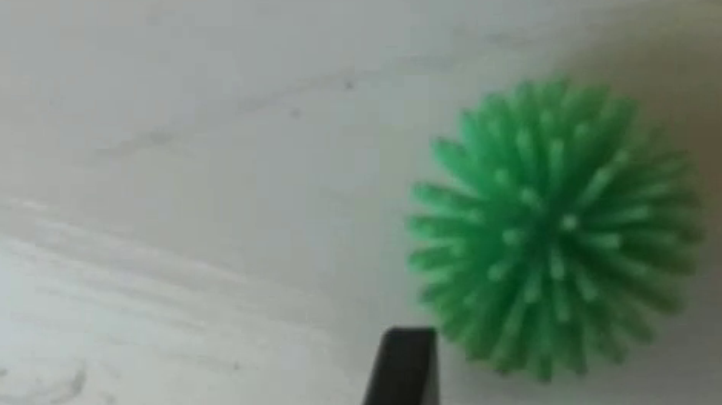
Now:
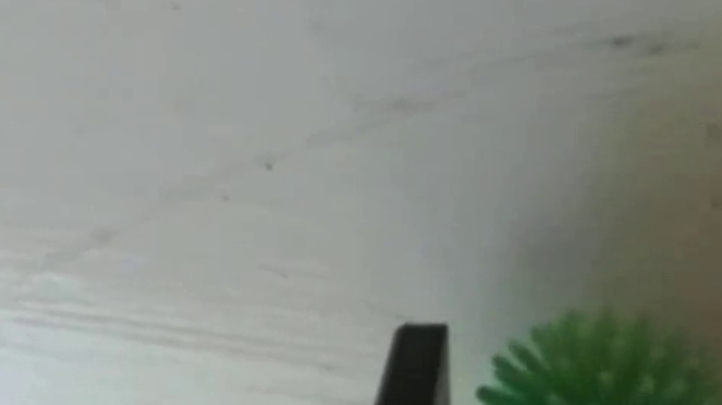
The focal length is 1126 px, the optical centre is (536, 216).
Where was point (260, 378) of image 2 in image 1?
[303, 309]
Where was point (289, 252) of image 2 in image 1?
[355, 179]
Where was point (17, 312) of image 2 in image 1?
[52, 207]
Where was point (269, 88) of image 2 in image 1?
[360, 2]
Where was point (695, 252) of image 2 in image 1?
out of view
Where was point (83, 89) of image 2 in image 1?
out of view
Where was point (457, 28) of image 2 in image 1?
out of view
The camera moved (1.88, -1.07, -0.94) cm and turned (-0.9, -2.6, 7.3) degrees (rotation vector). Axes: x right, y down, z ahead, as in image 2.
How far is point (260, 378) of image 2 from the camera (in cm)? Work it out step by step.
In image 1: (303, 309)
Lens distortion: small
Corrected for the turn = (303, 309) rotated by (0.9, 2.6, -7.3) degrees = (368, 316)
Disparity in x = 368 − 260 = 108 px
Pixels from centre = 368 − 536 = -168 px
Depth = (focal length × move right − pixels from centre × move ahead) ÷ disparity = (1126 × 1.88 − (-168) × (-0.94)) ÷ 108 = (2116.88 − 157.92) ÷ 108 = 1958.96 ÷ 108 = 18.1 cm
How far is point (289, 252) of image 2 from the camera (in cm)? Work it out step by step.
In image 1: (355, 179)
Lens distortion: small
Corrected for the turn = (355, 179) rotated by (0.9, 2.6, -7.3) degrees = (403, 182)
Disparity in x = 403 − 289 = 114 px
Pixels from centre = 403 − 536 = -133 px
Depth = (focal length × move right − pixels from centre × move ahead) ÷ disparity = (1126 × 1.88 − (-133) × (-0.94)) ÷ 114 = (2116.88 − 125.02) ÷ 114 = 1991.86 ÷ 114 = 17.5 cm
